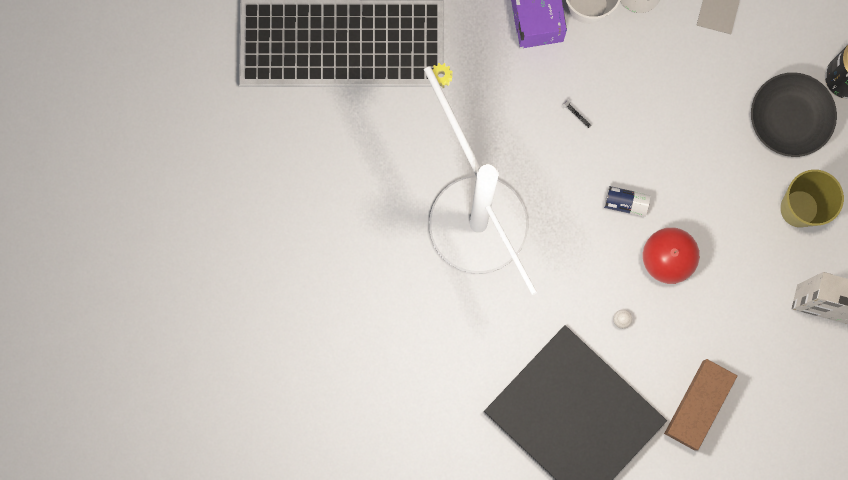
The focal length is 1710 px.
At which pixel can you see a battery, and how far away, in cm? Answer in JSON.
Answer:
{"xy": [627, 201], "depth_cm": 245.9}

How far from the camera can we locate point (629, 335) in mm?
2467

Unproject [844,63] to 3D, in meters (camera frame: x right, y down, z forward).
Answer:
(0.590, -0.248, 2.395)

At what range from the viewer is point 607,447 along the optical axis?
2.422 meters

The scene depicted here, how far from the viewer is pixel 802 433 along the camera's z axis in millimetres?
2447

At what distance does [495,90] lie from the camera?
8.250 feet

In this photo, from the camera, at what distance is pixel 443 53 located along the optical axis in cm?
250.9

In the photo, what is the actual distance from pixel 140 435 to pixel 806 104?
1082 mm

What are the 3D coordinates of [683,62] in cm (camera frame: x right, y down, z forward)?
(38.3, -26.2, 251.8)

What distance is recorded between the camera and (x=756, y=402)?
2.454 metres

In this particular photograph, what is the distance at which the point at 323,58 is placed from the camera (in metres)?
2.505

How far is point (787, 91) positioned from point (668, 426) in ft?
1.713

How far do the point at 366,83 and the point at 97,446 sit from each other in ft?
2.144

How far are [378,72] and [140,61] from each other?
0.353m

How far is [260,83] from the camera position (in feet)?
8.216
